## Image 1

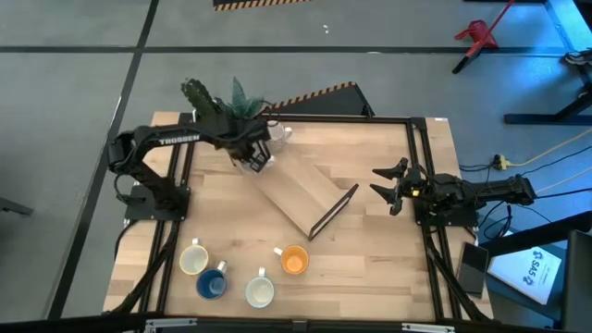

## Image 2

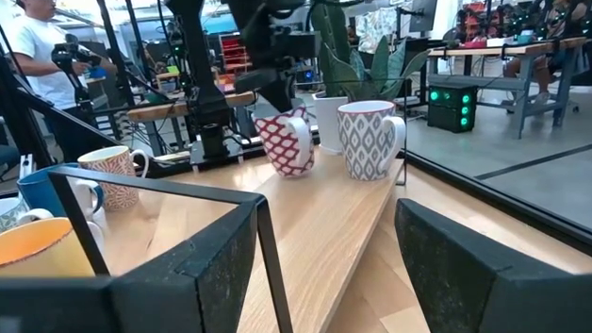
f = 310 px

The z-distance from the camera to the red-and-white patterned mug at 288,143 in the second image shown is 0.474 m.
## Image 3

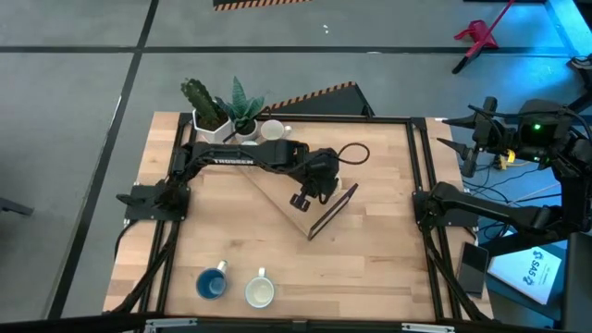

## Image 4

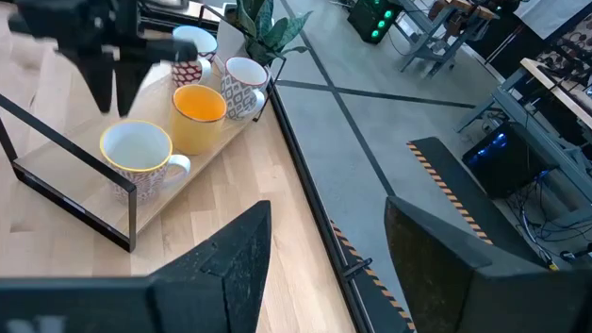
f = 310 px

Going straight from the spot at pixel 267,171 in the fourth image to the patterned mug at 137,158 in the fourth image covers 0.279 m.
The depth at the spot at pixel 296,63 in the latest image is 2.441 m.
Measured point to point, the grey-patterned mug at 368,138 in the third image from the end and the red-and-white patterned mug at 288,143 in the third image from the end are 0.124 m apart.
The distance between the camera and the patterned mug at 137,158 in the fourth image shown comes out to 0.412 m.
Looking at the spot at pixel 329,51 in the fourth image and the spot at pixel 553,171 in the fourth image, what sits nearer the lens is the spot at pixel 553,171 in the fourth image.
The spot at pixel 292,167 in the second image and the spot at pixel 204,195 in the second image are 0.334 m apart.
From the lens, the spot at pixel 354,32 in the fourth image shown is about 3.255 m away.
